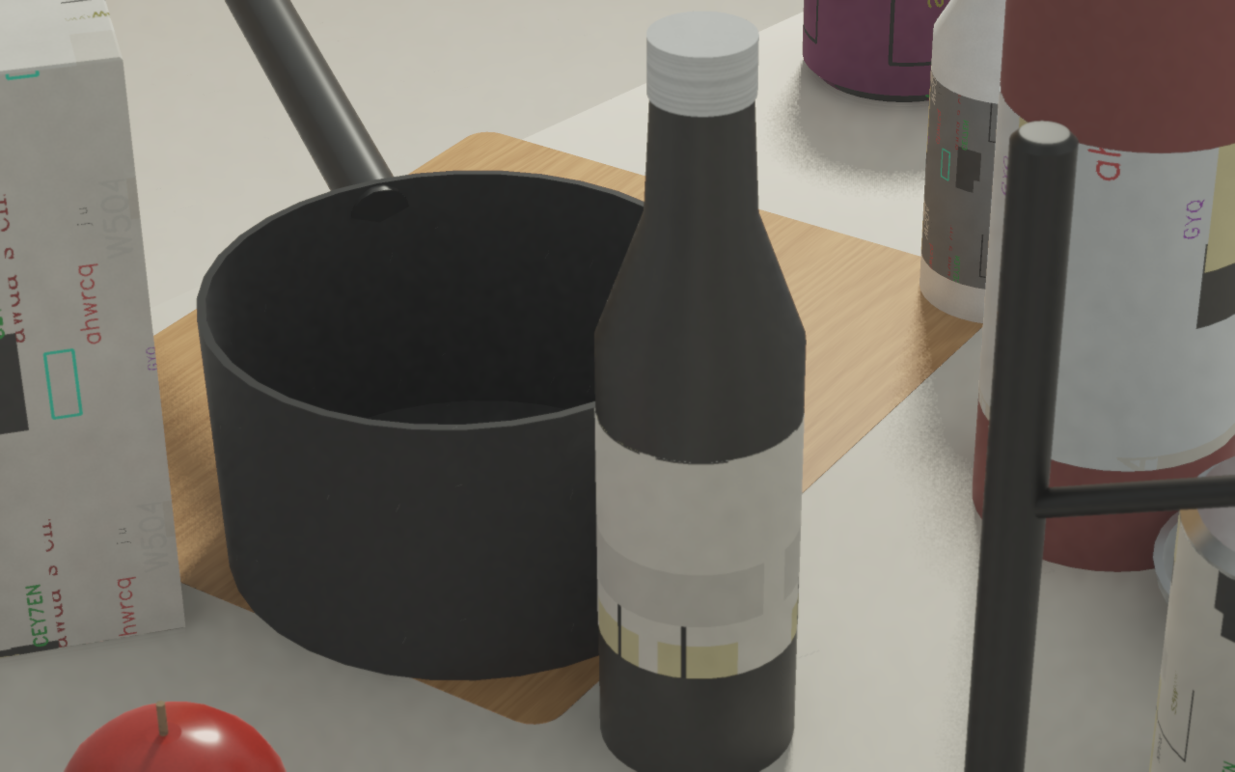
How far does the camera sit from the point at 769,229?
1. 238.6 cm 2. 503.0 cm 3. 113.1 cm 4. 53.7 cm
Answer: 3. 113.1 cm
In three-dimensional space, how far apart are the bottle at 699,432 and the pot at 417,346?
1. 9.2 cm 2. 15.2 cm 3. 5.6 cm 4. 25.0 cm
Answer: 4. 25.0 cm
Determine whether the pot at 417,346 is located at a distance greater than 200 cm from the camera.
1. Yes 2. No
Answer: 2. No
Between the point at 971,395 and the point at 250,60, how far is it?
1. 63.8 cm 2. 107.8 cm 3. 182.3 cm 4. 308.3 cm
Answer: 3. 182.3 cm
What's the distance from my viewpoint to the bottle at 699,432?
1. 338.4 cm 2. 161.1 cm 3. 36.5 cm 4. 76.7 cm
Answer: 4. 76.7 cm
